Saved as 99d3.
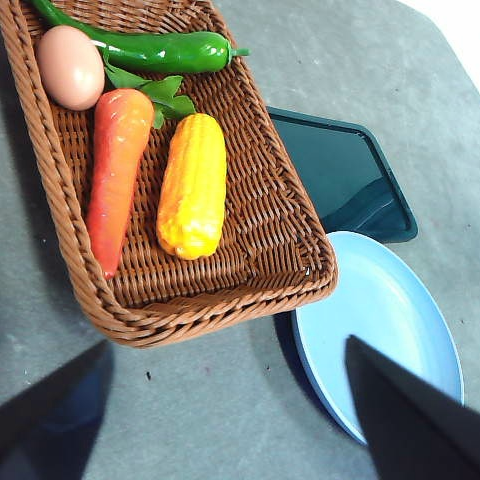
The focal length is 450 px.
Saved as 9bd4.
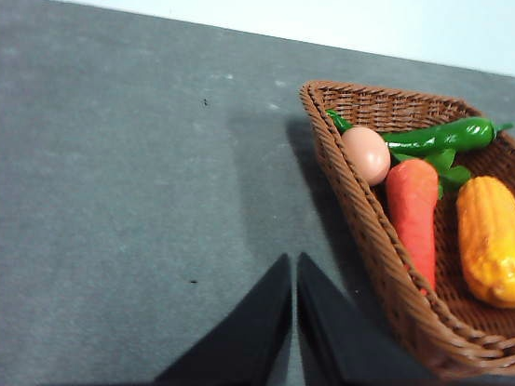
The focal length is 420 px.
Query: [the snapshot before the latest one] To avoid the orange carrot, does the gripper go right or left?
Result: right
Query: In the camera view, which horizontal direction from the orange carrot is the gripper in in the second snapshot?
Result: left
